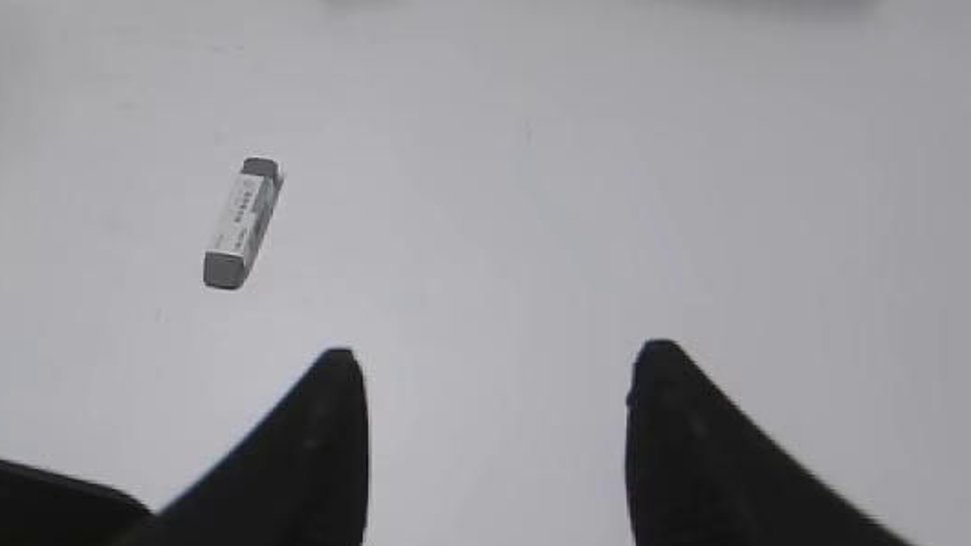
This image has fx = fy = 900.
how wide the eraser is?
19 mm.
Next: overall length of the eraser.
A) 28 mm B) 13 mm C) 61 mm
C
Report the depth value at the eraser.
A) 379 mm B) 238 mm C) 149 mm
A
